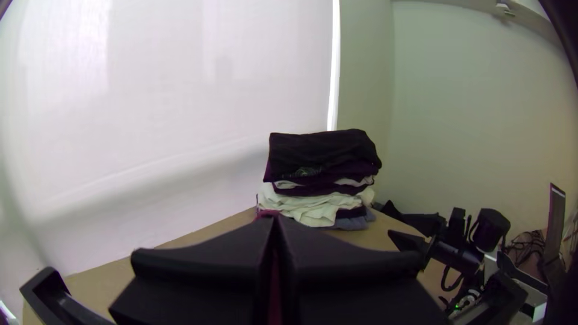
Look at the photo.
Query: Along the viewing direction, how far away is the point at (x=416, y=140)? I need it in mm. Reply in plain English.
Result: Roughly 1390 millimetres.
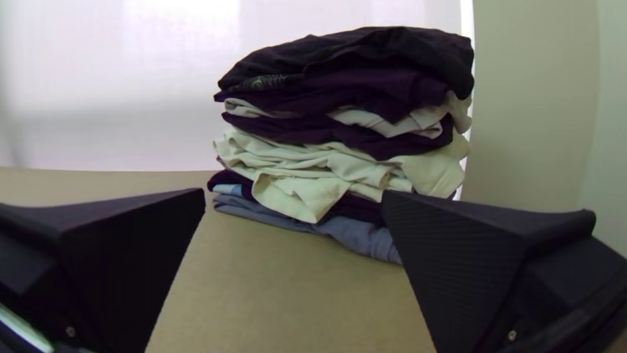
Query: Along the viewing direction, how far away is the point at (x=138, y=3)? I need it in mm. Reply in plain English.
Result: Roughly 452 millimetres.
